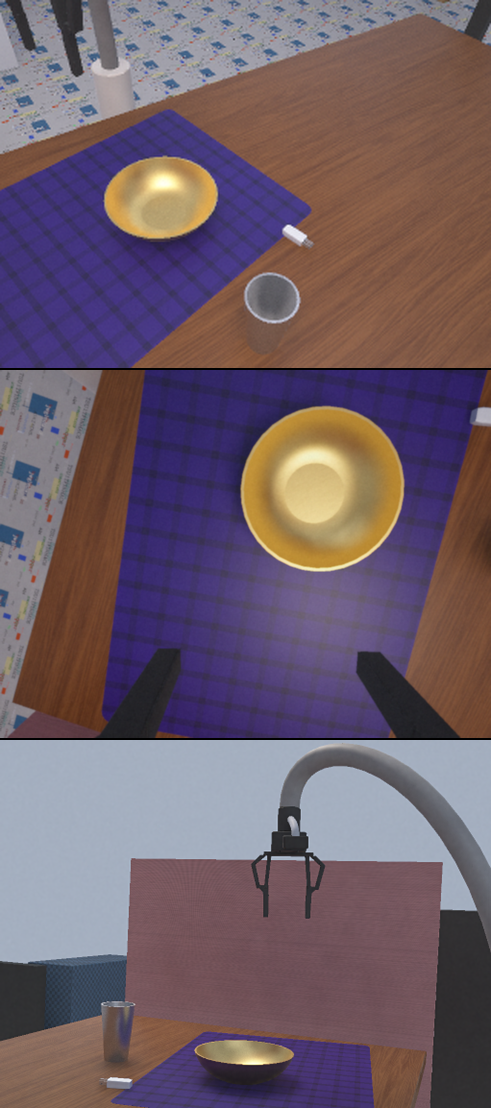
Input: Of the two, the point at column 26, row 623 and the bowl near column 322, row 488, which is closest to the camera?
Output: bowl near column 322, row 488
Input: Which of these two is further from the camera: the point at column 57, row 494, the point at column 224, row 455?
Output: point at column 57, row 494
Input: how far is the point at column 450, row 437 from the bowl near column 322, row 488 in real life
[centimetres] Digits only.
Output: 16.8
Input: Range to the point at column 283, row 613 (centimetres)? Digits only.
Output: 43.9
Input: Based on this photo, what's the distance between the point at column 26, row 623 and the point at column 57, row 494 (centimetres)? Digits only.
Output: 45.9
